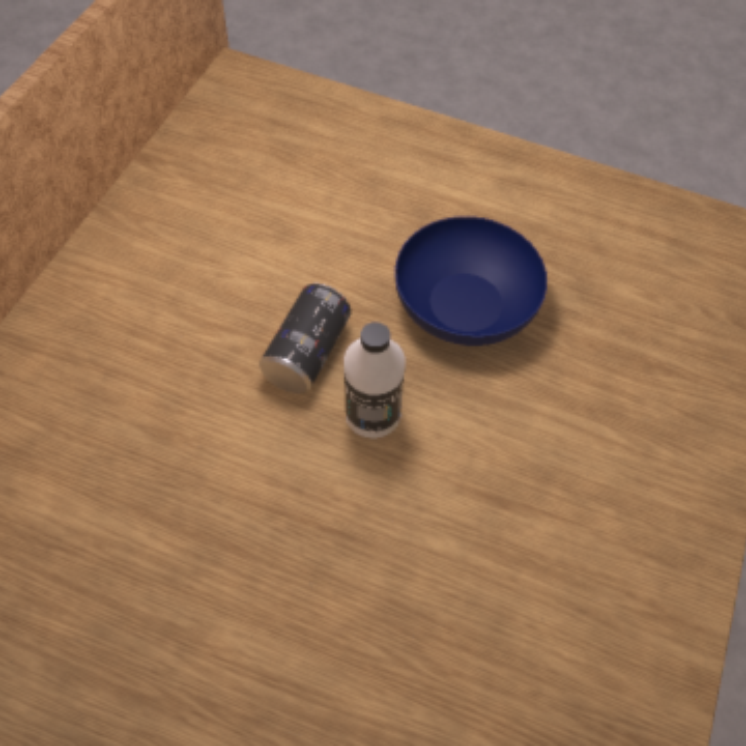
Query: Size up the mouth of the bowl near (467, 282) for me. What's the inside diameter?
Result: 18 cm
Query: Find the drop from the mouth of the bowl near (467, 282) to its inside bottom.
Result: 6 cm
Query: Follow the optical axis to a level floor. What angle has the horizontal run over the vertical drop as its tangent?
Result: 32 deg
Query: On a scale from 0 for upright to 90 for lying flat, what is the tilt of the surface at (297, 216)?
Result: 90 deg
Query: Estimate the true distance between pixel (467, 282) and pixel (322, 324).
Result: 22 cm
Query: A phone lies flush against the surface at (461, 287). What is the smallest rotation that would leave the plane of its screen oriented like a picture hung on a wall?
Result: 90 deg
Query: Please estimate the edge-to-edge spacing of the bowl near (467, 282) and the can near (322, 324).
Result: 6 cm
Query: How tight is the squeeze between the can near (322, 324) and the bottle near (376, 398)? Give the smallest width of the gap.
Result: 4 cm
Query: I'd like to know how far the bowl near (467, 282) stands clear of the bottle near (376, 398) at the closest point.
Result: 7 cm
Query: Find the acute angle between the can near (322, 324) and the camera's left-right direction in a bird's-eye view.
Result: 67 deg
